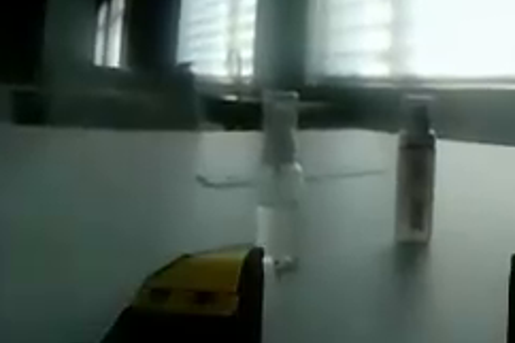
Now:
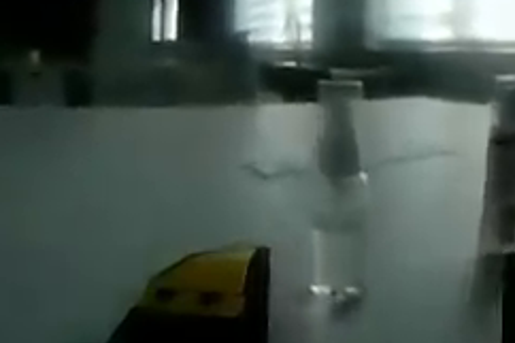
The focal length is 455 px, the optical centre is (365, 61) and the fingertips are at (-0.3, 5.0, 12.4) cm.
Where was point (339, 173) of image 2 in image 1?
[278, 159]
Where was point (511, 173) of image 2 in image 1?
[418, 172]
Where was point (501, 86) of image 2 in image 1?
[411, 102]
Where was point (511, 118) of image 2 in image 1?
[418, 128]
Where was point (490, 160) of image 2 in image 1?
[401, 162]
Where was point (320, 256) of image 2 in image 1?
[268, 233]
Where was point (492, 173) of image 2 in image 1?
[403, 173]
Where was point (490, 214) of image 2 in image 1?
[402, 208]
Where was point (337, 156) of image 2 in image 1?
[276, 145]
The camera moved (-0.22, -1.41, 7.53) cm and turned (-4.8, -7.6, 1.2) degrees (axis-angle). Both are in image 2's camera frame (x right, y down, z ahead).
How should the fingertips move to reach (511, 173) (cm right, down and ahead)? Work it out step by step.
Same point in image 1: (418, 172)
Lens distortion: too large to triangulate
Depth by eye ≈ 26.6 cm
Right of the camera ≈ 9.1 cm
Down from the camera ≈ 6.9 cm
Offset = (right, down, depth) - fingertips = (9.1, 6.9, 26.6) - (-0.3, 5.0, 12.4) = (9.4, 1.9, 14.2) cm
If I closed now, would that point be between the fingertips? no
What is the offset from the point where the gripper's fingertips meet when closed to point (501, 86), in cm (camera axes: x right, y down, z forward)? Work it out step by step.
Same point in image 1: (411, 102)
Lens distortion: too large to triangulate
Depth by eye ≈ 27.7 cm
Right of the camera ≈ 8.5 cm
Down from the camera ≈ 1.5 cm
Offset = (right, down, depth) - fingertips = (8.5, 1.5, 27.7) - (-0.3, 5.0, 12.4) = (8.8, -3.5, 15.3) cm
If I closed now, would that point be between the fingertips? no
